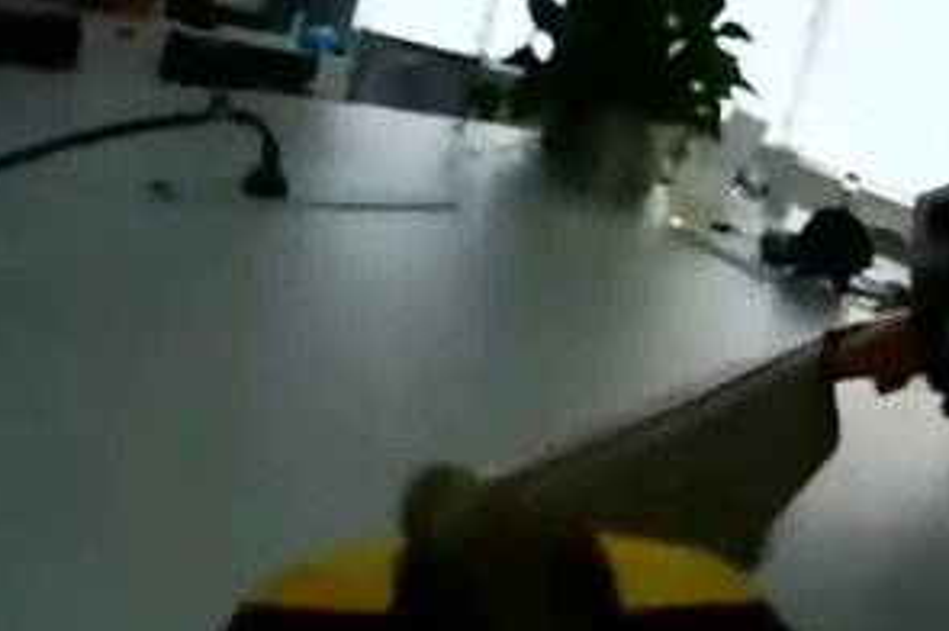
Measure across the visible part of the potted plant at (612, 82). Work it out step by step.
Physical size: about 35.6 cm
Endpoints: (508, 56), (723, 110)
Apparent size = sqrt((723 - 508)^2 + (110 - 56)^2) = 222 px
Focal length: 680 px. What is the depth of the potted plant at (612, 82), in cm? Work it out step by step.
Depth = focal length * physical size / apparent size = 680 * 35.6 / 222 = 109.0 cm
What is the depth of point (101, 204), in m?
0.38
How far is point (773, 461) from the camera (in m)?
0.23
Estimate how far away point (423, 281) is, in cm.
42.9
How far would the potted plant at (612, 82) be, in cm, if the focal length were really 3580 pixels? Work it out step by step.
Depth = focal length * physical size / apparent size = 3580 * 35.6 / 222 = 574.1 cm
